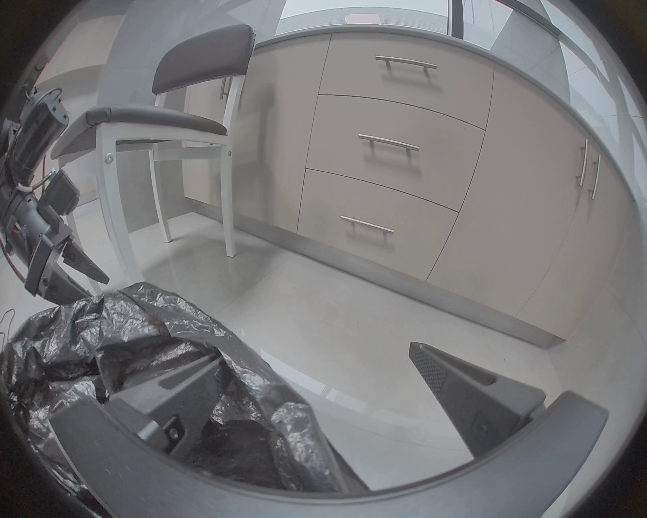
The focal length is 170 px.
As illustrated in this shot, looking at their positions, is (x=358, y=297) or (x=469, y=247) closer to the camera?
(x=469, y=247)

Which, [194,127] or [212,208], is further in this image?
[212,208]

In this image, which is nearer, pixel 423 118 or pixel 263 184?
pixel 423 118

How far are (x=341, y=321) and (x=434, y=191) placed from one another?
41.9 centimetres

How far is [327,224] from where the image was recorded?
1.802ft

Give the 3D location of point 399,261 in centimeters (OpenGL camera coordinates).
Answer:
(22.8, -0.7, -49.9)

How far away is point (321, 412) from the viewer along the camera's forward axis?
9.95 inches

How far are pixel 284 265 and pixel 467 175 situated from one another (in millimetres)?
624

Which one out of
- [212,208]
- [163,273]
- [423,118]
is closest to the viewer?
[423,118]

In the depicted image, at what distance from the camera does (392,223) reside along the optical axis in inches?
18.24

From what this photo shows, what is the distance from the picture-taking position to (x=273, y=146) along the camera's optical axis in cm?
50.4

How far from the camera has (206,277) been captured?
49.5cm

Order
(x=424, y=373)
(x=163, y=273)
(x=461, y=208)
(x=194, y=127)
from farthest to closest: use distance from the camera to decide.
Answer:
(x=163, y=273) → (x=461, y=208) → (x=194, y=127) → (x=424, y=373)

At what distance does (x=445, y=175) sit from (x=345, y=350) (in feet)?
1.613

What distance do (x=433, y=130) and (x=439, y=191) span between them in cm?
15.4

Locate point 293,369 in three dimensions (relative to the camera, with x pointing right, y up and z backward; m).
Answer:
(-0.061, -0.226, -0.320)

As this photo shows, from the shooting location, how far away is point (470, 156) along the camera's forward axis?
303 millimetres

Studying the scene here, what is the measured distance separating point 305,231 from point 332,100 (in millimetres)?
416

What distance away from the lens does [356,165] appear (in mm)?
436

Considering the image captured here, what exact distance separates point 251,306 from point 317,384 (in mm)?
261

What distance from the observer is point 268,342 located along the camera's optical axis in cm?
36.3

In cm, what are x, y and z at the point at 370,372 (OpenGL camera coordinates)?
(10.4, -24.9, -33.7)

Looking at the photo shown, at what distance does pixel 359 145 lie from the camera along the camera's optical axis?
0.409 m
